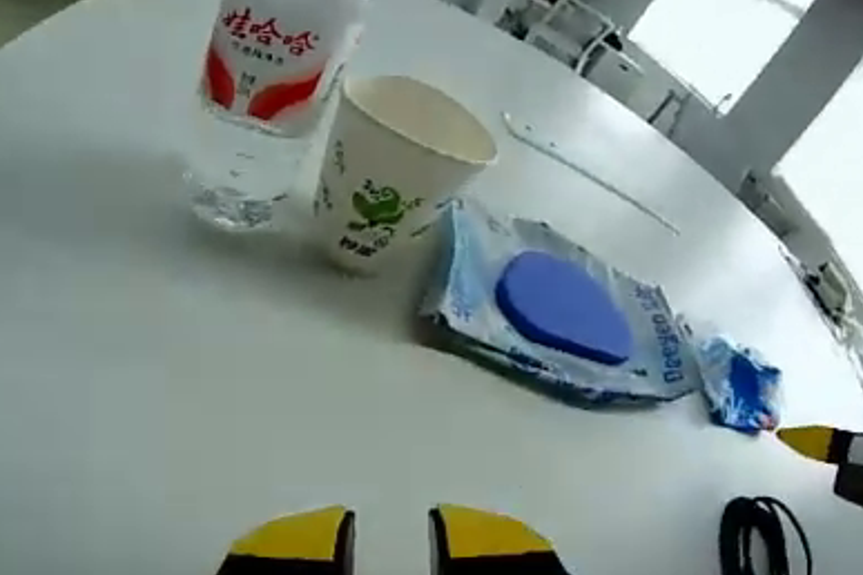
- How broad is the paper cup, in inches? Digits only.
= 2.3
